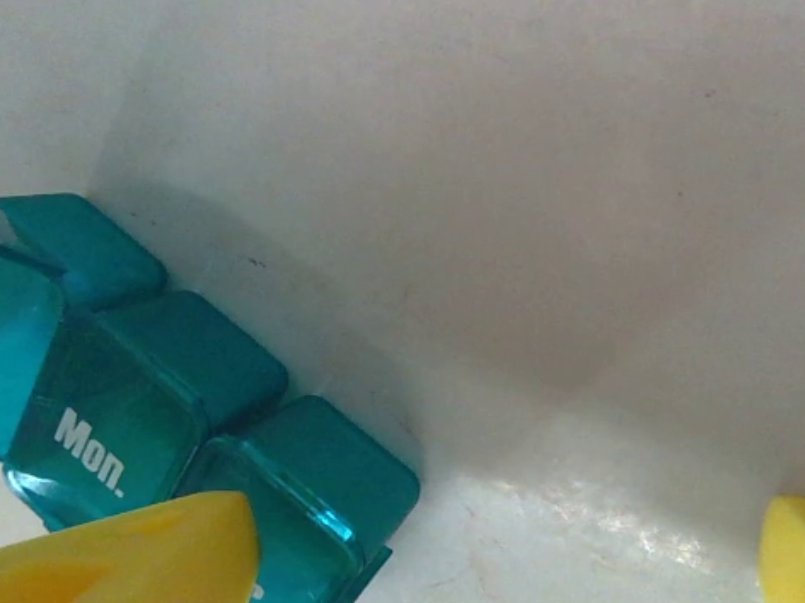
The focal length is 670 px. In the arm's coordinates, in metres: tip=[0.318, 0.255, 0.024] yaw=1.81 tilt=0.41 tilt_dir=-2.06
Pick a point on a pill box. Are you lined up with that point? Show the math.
Pill box: at (159, 389)
Where the gripper would land: (527, 489)
Error right in the image ≈ -0.048 m
Error up in the image ≈ 0.018 m
Image right, in the arm's axes = (cos(yaw), sin(yaw)) = (cos(1.81), sin(1.81)) = (-0.237, 0.972)
Image up, in the arm's axes = (-sin(yaw), cos(yaw)) = (-0.972, -0.237)
Move = error right × image right + error up × image up = -0.048 × (-0.237, 0.972) + 0.018 × (-0.972, -0.237) = (-0.006, -0.051) m
New position = tip + move = (0.318, 0.255) + (-0.006, -0.051) = (0.312, 0.204) m
Distance to move = √((-0.006)² + (-0.051)²) = 0.051 m
Lined up (within 0.02 m)? 0.051 ≥ 0.02, so no
